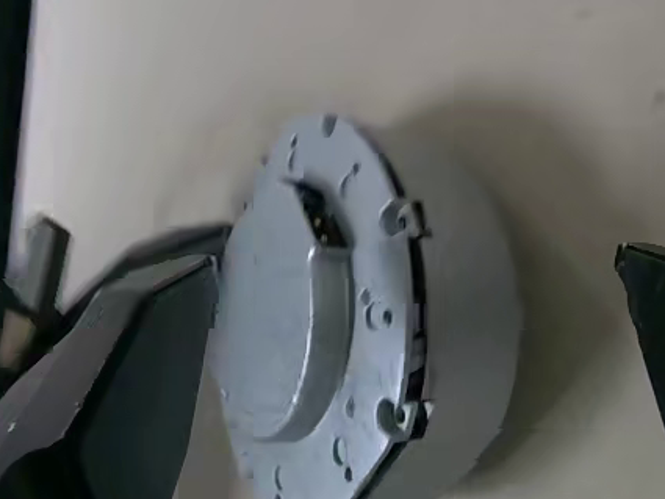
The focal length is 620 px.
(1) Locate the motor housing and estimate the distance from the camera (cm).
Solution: <456, 330>, 11.1cm
